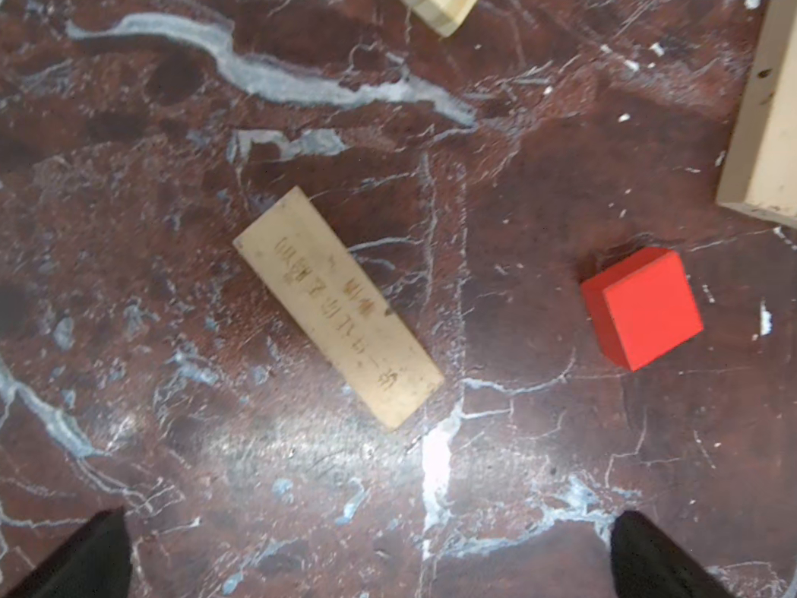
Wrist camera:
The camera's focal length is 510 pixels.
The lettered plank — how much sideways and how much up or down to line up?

left by 10 mm / up by 2 mm

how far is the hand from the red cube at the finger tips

127 mm

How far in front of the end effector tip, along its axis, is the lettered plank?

72 mm

